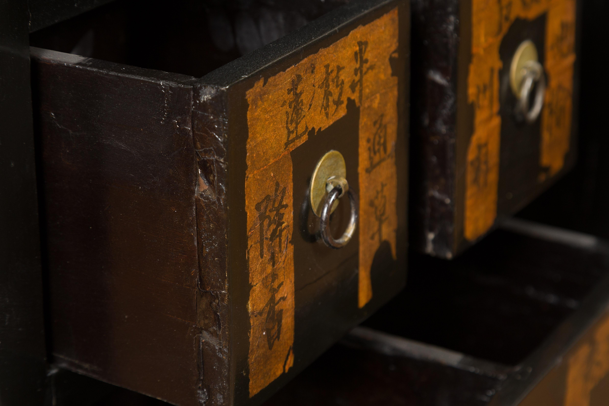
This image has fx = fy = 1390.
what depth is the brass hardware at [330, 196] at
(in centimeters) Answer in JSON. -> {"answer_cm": 45.6}
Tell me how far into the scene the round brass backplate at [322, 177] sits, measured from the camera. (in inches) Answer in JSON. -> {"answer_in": 18.1}
